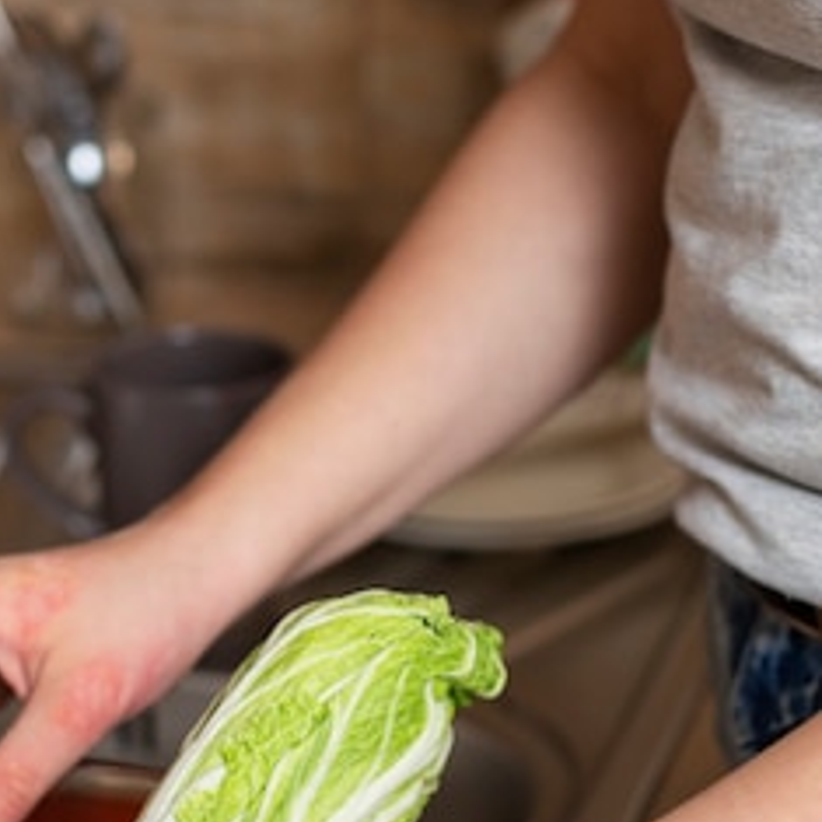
shallower of the surface at <362, 736> and the white plate near <557, 480> ... the surface at <362, 736>
farthest of the surface at <575, 327> and the surface at <246, 33> ... the surface at <246, 33>
the white plate near <557, 480> ↔ the surface at <704, 365> distance ... 0.43 m
